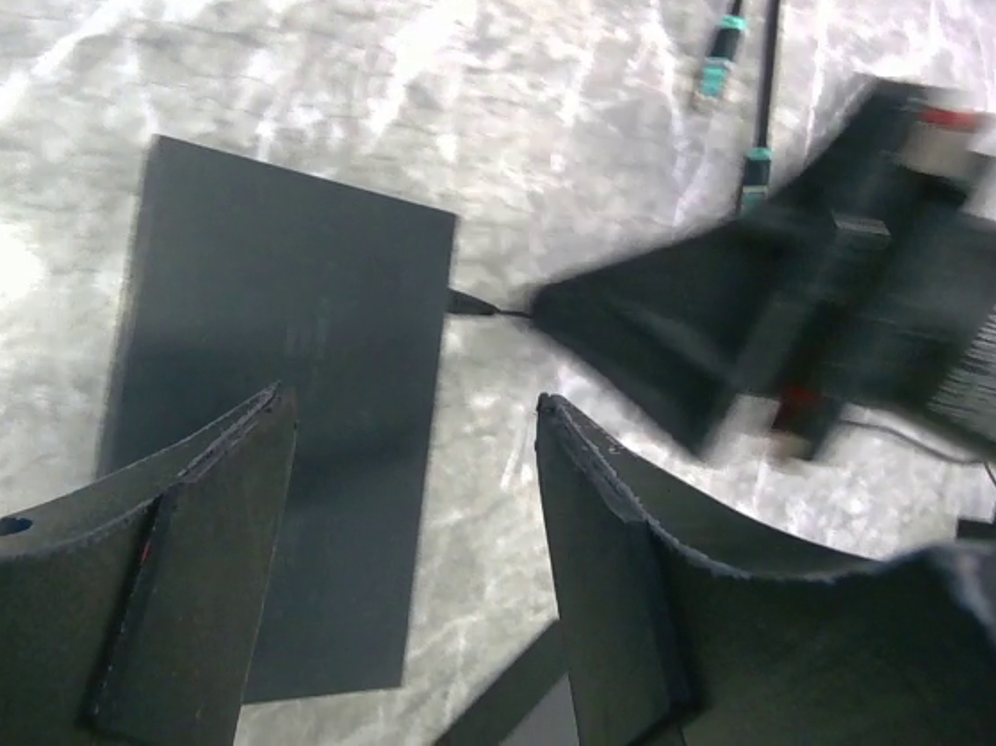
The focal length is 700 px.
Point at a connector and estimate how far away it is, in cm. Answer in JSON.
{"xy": [718, 61], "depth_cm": 33.0}
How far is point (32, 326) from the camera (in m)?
0.197
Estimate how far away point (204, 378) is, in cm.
19.5
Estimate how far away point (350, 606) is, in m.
0.217
